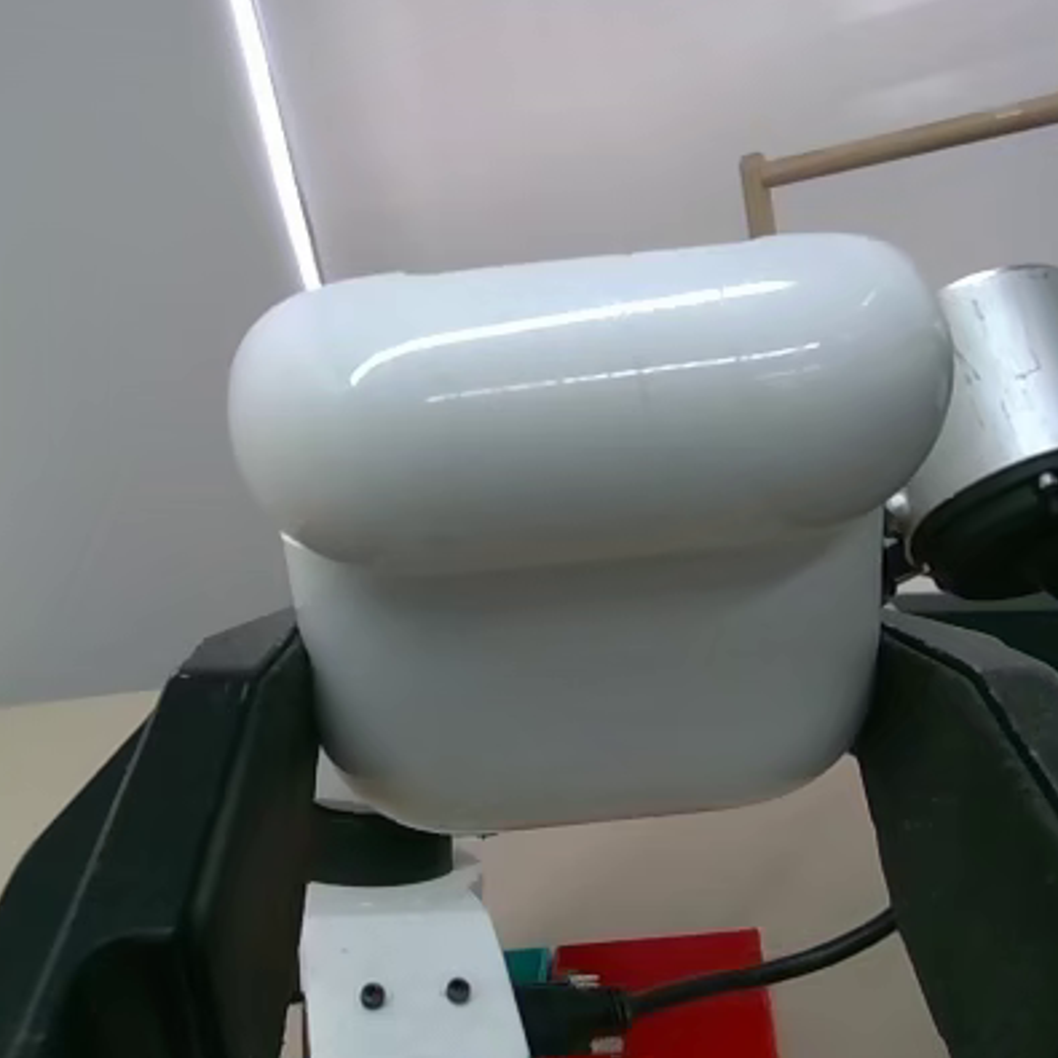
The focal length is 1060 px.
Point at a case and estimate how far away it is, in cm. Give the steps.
Position in the image: (590, 587)
Opposite edges: (288, 568), (880, 510)
Apparent size = sqrt((880 - 288)^2 + (568 - 510)^2) = 595 px
True size: about 4.6 cm
Depth = focal length * true size / apparent size = 1060 * 4.6 / 595 = 8.2 cm
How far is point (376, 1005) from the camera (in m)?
0.22
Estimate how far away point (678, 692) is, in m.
0.09
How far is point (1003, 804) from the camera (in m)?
0.07
